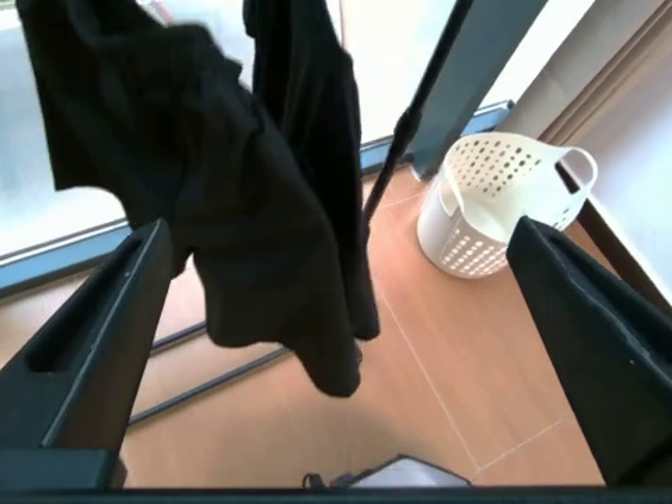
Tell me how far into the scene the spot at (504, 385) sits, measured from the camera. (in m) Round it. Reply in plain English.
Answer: By my estimate, the spot at (504, 385) is 1.5 meters from the camera.
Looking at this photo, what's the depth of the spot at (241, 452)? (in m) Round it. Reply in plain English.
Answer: The picture puts the spot at (241, 452) at a depth of 1.2 meters.
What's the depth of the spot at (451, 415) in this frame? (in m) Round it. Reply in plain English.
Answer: The camera is separated from the spot at (451, 415) by 1.4 meters.
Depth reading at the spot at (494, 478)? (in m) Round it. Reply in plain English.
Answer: The distance from the camera to the spot at (494, 478) is 1.4 meters.
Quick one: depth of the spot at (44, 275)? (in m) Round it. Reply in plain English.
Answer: From the lens, the spot at (44, 275) is about 1.3 meters away.
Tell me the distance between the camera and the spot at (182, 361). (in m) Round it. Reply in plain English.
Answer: The spot at (182, 361) is at a depth of 1.3 meters.
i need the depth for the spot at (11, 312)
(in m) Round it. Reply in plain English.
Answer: From the lens, the spot at (11, 312) is about 1.3 meters away.
